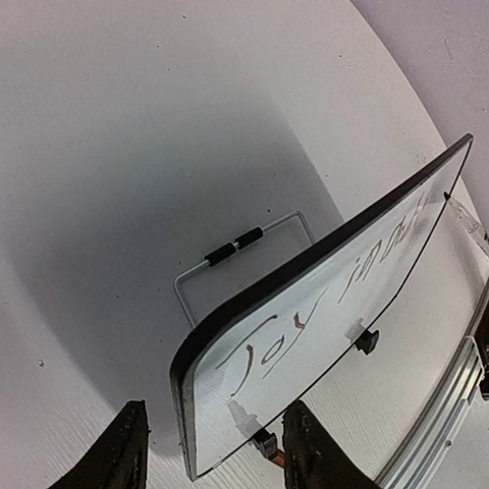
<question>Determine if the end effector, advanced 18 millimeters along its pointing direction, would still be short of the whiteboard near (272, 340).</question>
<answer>yes</answer>
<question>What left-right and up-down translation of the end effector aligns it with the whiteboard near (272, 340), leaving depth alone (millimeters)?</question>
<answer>right: 19 millimeters, up: 2 millimeters</answer>
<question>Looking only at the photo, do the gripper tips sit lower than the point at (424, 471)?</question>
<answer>no</answer>
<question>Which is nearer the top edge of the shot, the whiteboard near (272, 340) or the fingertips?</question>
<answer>the whiteboard near (272, 340)</answer>
